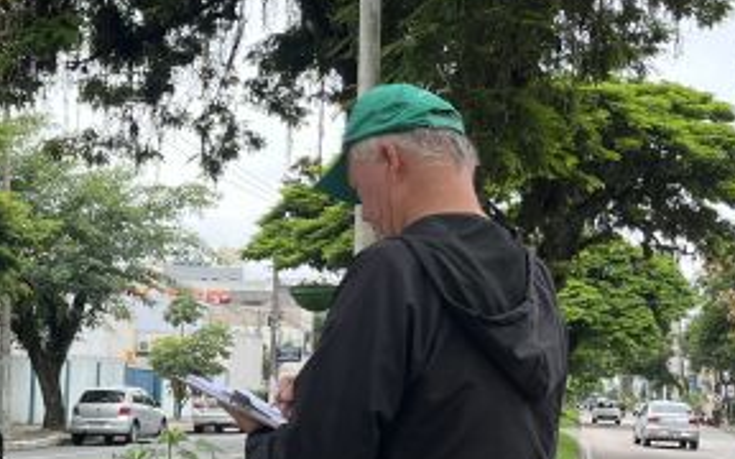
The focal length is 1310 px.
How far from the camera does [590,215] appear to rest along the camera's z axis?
63.1ft

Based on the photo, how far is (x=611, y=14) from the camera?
32.5ft

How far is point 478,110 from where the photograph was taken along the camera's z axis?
887 cm

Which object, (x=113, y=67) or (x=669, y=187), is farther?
(x=669, y=187)

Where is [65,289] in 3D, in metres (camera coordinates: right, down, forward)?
(-7.83, 1.55, 33.45)

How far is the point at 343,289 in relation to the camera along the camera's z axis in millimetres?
2146

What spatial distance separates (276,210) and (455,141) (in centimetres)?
2173

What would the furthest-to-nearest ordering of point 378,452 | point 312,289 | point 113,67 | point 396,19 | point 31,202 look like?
point 31,202 > point 113,67 > point 396,19 > point 312,289 > point 378,452

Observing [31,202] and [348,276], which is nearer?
[348,276]

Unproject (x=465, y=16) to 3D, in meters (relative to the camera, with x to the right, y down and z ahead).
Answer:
(0.61, -1.35, 8.56)

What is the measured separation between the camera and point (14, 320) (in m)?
33.1

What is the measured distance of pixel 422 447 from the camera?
6.91 feet

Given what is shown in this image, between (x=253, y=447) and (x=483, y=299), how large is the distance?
0.45 meters

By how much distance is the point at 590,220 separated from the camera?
65.3 ft

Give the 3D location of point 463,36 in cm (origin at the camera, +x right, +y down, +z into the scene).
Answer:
(60, -123, 859)

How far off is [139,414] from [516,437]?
1227 inches

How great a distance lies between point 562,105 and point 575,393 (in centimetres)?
4156

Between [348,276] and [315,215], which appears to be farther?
[315,215]

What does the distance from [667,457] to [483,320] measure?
33863 millimetres

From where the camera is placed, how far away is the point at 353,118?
2.41 metres

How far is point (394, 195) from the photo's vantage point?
2.32 meters

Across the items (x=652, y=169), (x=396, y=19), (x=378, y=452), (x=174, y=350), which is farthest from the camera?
(x=174, y=350)

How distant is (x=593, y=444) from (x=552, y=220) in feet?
87.9
